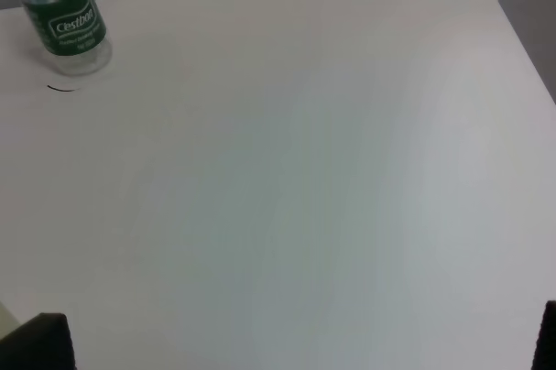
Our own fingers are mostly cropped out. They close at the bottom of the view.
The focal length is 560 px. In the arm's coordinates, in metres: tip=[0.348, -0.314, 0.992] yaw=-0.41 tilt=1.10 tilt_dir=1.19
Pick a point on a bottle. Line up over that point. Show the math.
Bottle: at (66, 33)
Spot straight below the gripper: below the picture
Gap right in the picture ~ -0.183 m
Gap up in the picture ~ 0.359 m
Picture right, in the arm's axes = (cos(yaw), sin(yaw)) = (cos(-0.41), sin(-0.41)) = (0.917, -0.399)
Picture up, in the arm's axes = (-sin(yaw), cos(yaw)) = (0.399, 0.917)
Move = gap right * picture right + gap up * picture up = -0.183 * (0.917, -0.399) + 0.359 * (0.399, 0.917) = (-0.025, 0.402) m
New position = tip + move = (0.348, -0.314) + (-0.025, 0.402) = (0.323, 0.088) m
Distance to move = sqrt((-0.025)**2 + 0.402**2) = 0.403 m
Lined up before moving (within 0.02 m)? 0.403 >= 0.02, so no
